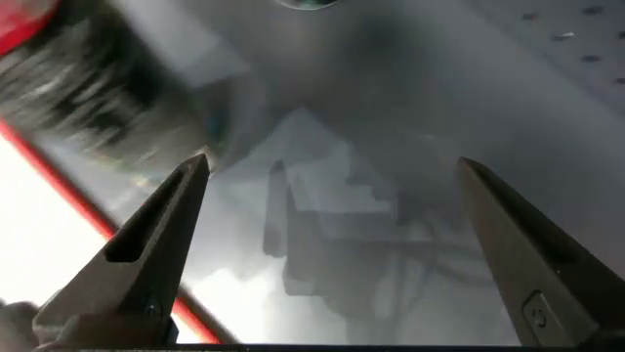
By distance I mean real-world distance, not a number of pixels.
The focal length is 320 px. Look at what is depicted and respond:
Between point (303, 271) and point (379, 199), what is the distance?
7.3 centimetres

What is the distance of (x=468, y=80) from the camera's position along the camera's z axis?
0.845ft

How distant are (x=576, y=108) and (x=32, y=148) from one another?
1.341ft

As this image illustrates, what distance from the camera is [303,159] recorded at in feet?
0.769

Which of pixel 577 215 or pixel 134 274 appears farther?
pixel 577 215

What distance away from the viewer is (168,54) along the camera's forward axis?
10.08 inches

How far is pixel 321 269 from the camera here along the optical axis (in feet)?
0.697

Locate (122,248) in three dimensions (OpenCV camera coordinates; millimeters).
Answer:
(-46, 18, 77)

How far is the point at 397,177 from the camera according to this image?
0.233m

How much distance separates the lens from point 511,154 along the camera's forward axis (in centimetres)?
24.1

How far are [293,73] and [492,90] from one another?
0.161 metres

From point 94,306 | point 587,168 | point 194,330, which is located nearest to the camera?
point 94,306

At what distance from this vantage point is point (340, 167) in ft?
0.766

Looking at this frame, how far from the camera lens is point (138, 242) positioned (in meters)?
0.080

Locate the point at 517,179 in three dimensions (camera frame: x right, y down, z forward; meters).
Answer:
(0.152, 0.003, 0.235)

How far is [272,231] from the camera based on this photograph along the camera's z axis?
21.9 cm

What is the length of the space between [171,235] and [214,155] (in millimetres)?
153

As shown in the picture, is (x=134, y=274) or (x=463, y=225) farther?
(x=463, y=225)

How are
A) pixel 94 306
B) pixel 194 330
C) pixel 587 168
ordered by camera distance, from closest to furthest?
pixel 94 306 < pixel 194 330 < pixel 587 168

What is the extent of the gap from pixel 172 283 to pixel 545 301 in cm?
9.4

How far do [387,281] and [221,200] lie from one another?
0.413 ft

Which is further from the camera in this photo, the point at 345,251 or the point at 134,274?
the point at 345,251

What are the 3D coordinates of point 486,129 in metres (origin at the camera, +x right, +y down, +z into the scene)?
(0.136, -0.036, 0.246)
